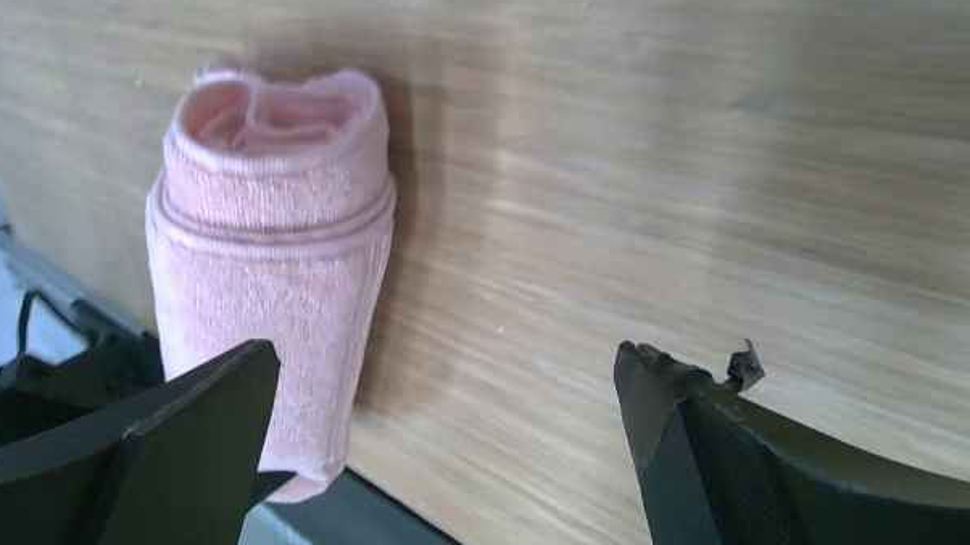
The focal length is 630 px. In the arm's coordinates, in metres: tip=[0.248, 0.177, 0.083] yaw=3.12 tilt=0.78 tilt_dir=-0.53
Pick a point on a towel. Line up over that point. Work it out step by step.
Towel: pixel (269, 202)
Where the gripper would land: (598, 244)
Offset right in the picture ≈ -0.091 m
Offset up in the picture ≈ 0.006 m
Picture right, in the arm's axes = (cos(yaw), sin(yaw)) = (cos(3.12), sin(3.12)) = (-1.000, 0.022)
Picture up, in the arm's axes = (-sin(yaw), cos(yaw)) = (-0.022, -1.000)
Move = offset right × picture right + offset up × picture up = -0.091 × (-1.000, 0.022) + 0.006 × (-0.022, -1.000) = (0.091, -0.008) m
New position = tip + move = (0.248, 0.177) + (0.091, -0.008) = (0.339, 0.169) m
Distance to move = √(0.091² + (-0.008)²) = 0.091 m
Lined up already (within 0.02 m)? 0.091 ≥ 0.02, so no
